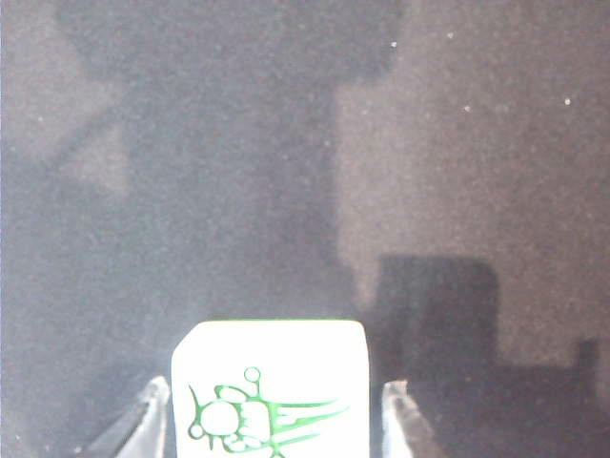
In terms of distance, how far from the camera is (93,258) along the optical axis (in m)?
0.118

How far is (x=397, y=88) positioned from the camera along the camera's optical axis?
0.107 meters

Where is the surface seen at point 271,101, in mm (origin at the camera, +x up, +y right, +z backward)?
(33, -11, -110)

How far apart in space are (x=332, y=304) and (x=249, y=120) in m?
0.053

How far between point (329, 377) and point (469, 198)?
56 millimetres

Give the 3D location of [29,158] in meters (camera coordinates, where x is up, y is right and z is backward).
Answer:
(0.019, -0.076, -0.116)

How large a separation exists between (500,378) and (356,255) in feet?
0.165

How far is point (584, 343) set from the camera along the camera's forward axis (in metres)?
0.112

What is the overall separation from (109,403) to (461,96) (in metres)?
0.126

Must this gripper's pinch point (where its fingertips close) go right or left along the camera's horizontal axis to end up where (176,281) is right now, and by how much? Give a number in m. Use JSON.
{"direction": "left", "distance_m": 0.028}

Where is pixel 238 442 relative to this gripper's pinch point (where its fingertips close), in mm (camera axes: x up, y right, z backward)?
(-9, -7, 0)

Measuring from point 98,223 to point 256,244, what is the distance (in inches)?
1.70

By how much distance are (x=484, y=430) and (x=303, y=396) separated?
0.057 metres

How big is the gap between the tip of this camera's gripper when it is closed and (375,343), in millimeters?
34

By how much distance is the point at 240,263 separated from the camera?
116 mm

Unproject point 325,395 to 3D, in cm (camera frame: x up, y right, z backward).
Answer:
(-3.6, 0.3, -9.4)

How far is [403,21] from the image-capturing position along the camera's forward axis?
0.105 meters

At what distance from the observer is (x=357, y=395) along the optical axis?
0.308 ft

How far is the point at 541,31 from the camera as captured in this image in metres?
0.103

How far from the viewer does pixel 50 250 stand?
0.119 meters

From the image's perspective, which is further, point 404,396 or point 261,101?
point 261,101

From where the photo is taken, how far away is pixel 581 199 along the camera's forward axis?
4.24 inches

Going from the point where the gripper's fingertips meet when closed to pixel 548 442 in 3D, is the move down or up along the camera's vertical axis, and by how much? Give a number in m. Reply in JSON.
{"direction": "down", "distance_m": 0.019}

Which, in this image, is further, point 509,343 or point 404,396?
point 509,343

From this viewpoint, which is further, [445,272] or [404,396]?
[445,272]
